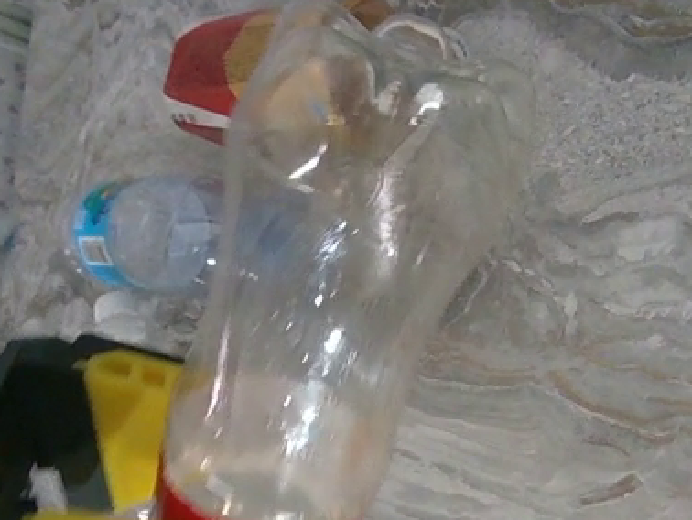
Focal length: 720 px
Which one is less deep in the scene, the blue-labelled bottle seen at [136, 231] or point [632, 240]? Point [632, 240], by the look of it.
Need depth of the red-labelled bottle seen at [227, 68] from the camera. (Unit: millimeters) Roughly 368 mm.
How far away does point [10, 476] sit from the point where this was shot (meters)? 0.203 m, roughly.
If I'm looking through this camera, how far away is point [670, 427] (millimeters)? 239 mm or so.
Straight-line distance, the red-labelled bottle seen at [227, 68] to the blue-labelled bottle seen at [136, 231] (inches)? They're about 4.4 in apart.
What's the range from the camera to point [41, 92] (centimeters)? Looks like 75.0 cm.
